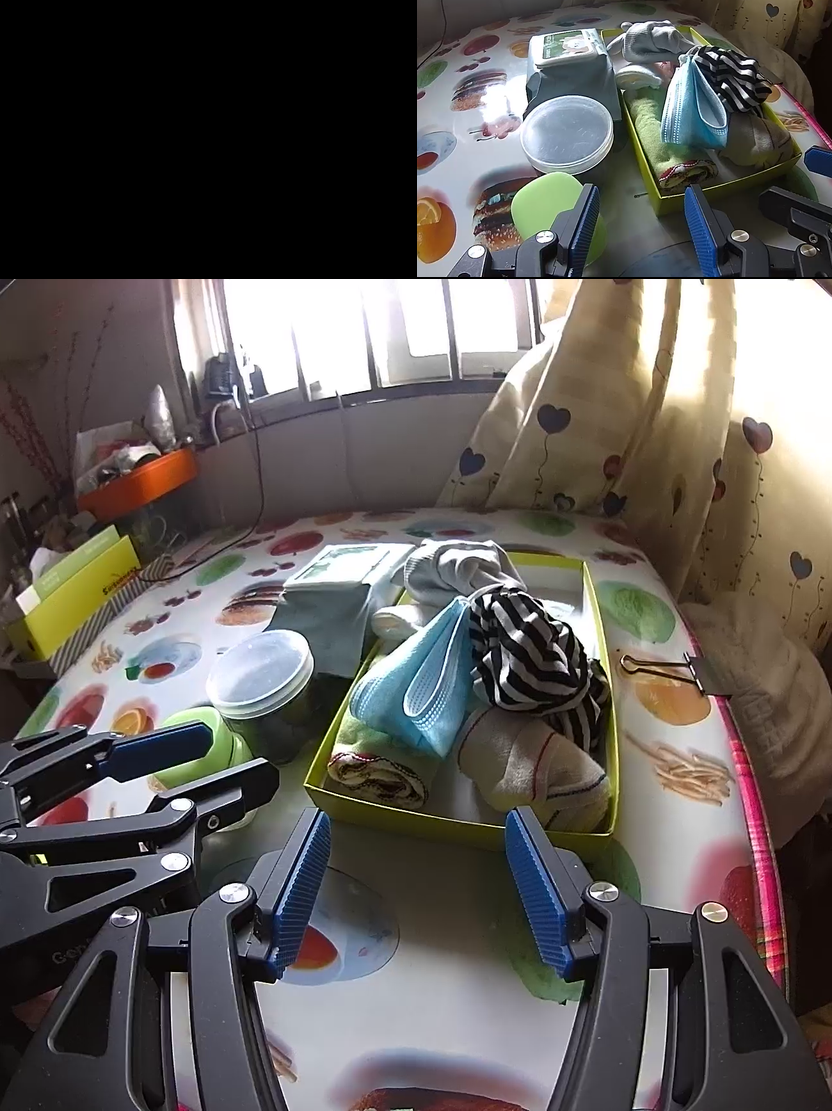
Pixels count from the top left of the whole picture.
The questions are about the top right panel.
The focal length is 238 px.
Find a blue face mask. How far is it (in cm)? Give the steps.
Location: (691, 111)
Opposite edges: (666, 98), (723, 105)
Size in pixels = √((723 − 666)² + (105 − 98)²) = 57 px
Actual size ≈ 4.7 cm
Distance = focal length × actual size / size in pixels = 238 × 4.7 / 57 = 19.6 cm
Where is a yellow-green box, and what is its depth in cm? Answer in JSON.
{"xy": [720, 189], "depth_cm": 17.3}
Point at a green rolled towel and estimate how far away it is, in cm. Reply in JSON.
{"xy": [649, 134], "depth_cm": 19.4}
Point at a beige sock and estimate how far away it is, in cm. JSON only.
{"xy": [758, 142], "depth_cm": 18.9}
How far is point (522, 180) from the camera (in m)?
0.199
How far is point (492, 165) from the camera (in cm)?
20.6
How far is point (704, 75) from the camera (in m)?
0.211
